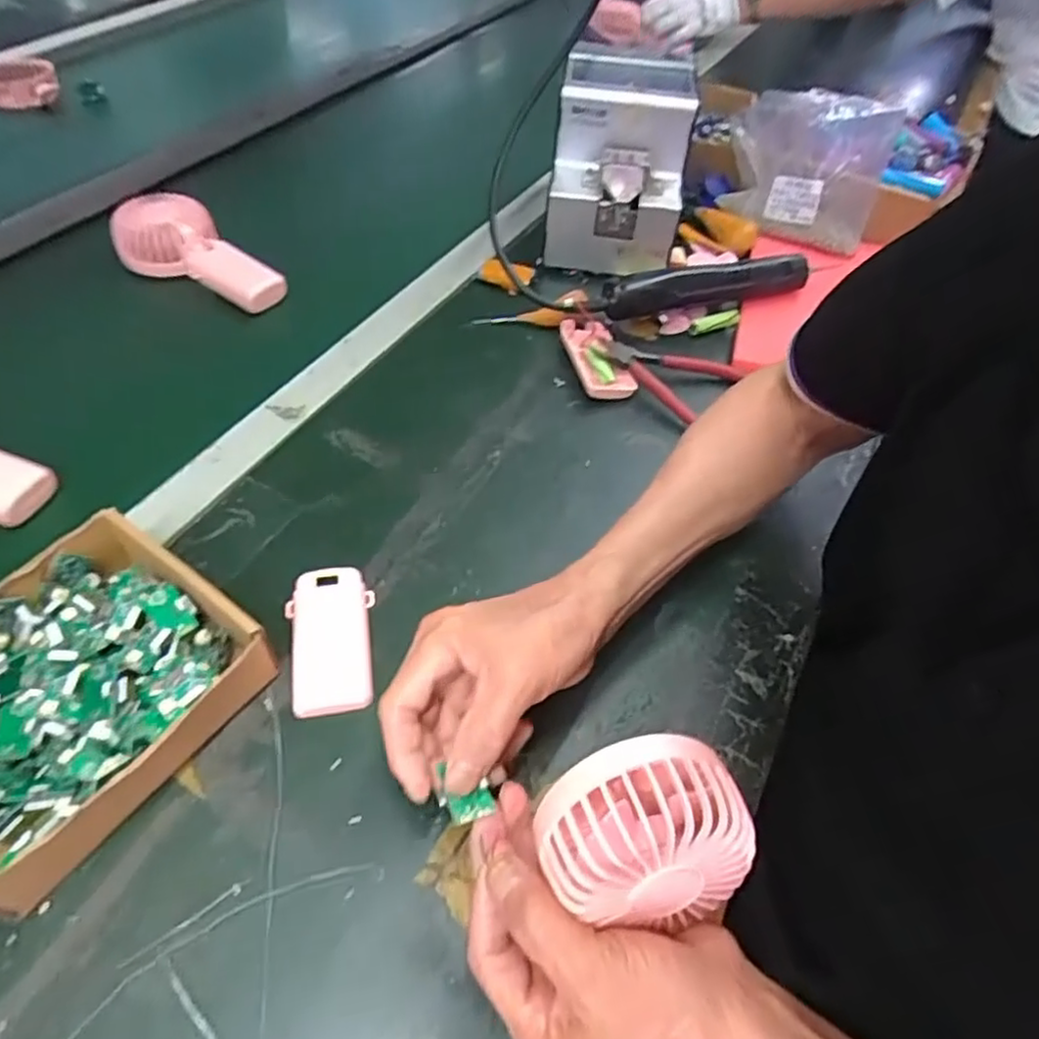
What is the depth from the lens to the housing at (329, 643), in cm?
42.0
